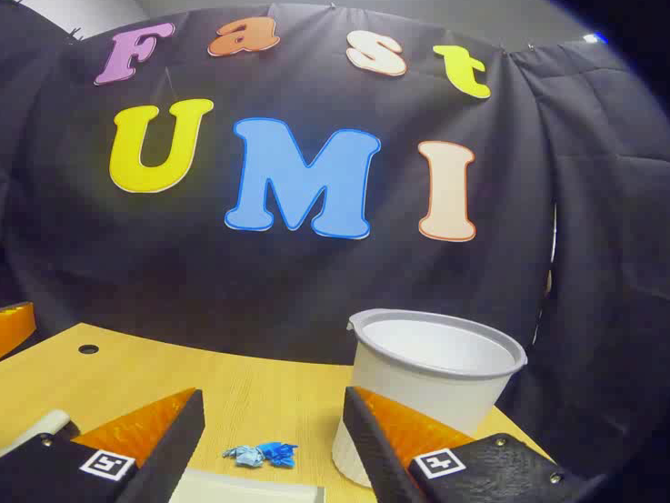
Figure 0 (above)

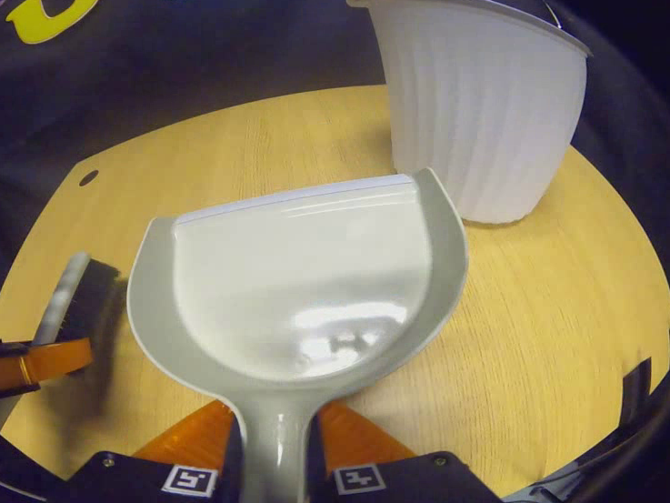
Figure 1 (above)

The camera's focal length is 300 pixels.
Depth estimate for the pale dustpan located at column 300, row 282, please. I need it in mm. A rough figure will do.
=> About 160 mm from the camera.
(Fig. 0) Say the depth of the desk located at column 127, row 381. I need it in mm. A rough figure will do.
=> Approximately 373 mm.
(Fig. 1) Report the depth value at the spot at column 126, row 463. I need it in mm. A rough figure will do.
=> 48 mm from the camera.
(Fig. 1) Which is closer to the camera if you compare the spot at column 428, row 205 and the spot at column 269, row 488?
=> The spot at column 269, row 488, by the look of it.
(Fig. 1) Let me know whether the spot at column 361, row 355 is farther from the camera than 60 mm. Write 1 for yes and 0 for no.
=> 1
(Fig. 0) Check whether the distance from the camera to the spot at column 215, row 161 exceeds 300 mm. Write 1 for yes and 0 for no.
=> 1
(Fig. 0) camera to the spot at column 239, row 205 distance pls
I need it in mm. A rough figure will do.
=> 593 mm.
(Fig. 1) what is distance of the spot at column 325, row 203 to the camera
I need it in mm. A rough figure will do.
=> That's 177 mm.
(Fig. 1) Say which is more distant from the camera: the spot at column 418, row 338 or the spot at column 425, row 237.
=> I'd go with the spot at column 425, row 237.
